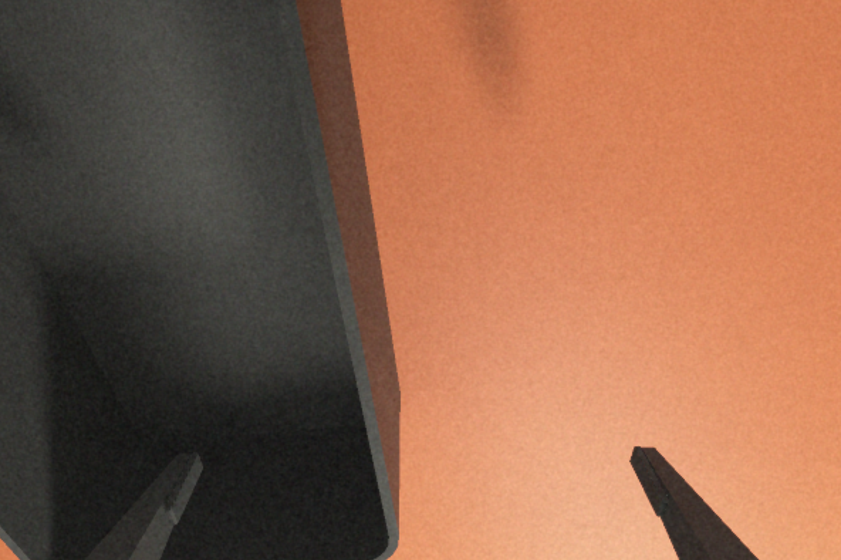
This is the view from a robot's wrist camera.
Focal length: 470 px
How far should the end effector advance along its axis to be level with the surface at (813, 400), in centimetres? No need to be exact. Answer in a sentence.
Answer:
Along the tool axis, the surface at (813, 400) sits beyond the tool tip by 5 centimetres.
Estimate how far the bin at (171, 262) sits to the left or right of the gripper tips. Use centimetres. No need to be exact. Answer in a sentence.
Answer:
With respect to the gripper tips, the lateral displacement of the bin at (171, 262) is 7 centimetres to the left.
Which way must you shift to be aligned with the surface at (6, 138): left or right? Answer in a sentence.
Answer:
Relative to my fingers, the surface at (6, 138) is on my left.
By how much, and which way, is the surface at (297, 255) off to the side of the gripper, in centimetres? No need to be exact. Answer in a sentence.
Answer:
The sideways correction needed to align the end effector with the surface at (297, 255) is 4 centimetres to the left.
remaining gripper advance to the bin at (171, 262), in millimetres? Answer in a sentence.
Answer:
The along-axis distance from the fingertips to the bin at (171, 262) works out to 46 millimetres.
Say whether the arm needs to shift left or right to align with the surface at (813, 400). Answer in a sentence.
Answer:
In the photo, the surface at (813, 400) is found to the right of the gripper.
